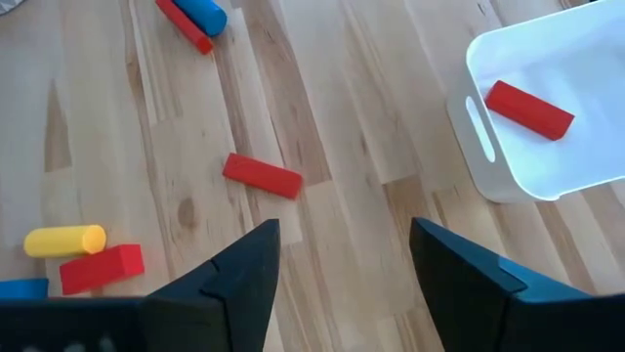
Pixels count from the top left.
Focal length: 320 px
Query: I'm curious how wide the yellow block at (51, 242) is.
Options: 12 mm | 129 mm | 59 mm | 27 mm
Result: 27 mm
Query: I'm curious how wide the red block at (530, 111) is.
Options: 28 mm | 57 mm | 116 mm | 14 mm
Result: 28 mm
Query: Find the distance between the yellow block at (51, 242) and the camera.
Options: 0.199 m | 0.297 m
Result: 0.297 m
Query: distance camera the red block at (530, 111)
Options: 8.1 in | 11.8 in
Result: 11.8 in
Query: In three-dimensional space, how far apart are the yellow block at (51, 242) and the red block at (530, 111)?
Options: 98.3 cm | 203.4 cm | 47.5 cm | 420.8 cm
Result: 47.5 cm
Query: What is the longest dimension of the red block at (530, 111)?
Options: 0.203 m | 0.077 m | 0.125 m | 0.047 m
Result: 0.077 m
